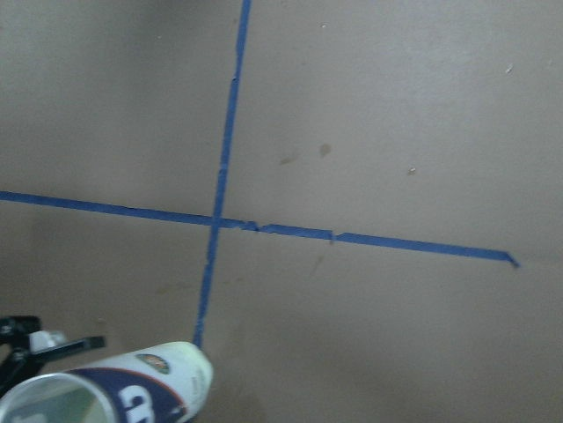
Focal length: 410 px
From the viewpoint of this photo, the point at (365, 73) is 448 mm away.
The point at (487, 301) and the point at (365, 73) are 272 mm apart.
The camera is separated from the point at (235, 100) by 456 mm.
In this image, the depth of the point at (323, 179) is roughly 439 mm.
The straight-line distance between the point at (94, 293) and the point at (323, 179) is 278 mm.
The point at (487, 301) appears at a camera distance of 412 mm.
